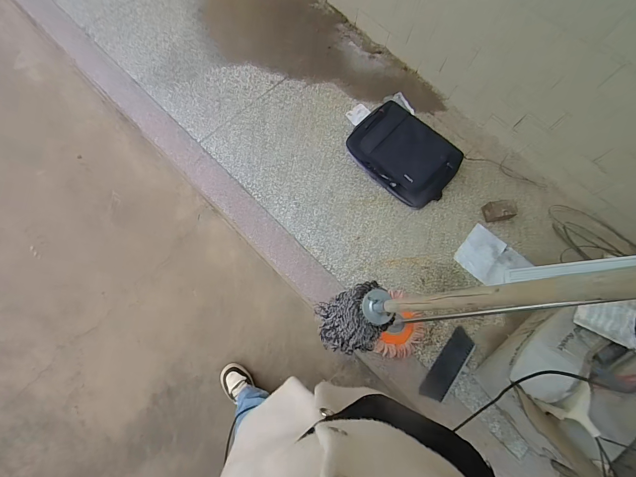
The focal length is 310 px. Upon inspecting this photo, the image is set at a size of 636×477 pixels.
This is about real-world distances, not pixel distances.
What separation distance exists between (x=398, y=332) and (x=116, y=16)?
1.836 metres

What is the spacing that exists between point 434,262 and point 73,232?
1.514 meters

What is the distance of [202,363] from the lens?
1192mm

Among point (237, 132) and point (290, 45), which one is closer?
point (237, 132)

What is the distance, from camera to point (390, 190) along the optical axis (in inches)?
49.38

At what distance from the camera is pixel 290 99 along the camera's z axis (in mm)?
1375

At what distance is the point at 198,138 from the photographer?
128.7cm

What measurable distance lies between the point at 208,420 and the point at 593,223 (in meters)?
1.658

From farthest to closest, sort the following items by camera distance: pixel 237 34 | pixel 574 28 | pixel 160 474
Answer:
pixel 237 34, pixel 160 474, pixel 574 28

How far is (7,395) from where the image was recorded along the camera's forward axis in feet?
3.734

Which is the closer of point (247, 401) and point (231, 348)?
point (247, 401)

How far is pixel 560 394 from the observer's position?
0.850m

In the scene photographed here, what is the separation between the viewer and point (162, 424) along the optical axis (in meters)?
1.124

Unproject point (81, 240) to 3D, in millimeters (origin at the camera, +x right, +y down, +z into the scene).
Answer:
(-1023, 8, 1350)

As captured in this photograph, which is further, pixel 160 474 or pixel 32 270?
pixel 32 270

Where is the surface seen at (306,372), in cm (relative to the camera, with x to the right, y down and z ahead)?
(-4.4, 50.8, 118.0)

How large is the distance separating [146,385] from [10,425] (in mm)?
498

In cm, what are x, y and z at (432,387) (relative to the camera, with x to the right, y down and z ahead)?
(38.6, 50.4, 105.8)

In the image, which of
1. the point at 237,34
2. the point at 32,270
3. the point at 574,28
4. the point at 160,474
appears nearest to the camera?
the point at 574,28

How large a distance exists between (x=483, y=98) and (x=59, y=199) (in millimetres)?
1854

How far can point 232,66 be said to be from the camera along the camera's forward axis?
1402mm

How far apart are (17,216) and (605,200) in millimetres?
2347

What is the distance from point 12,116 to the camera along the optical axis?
1.406 meters
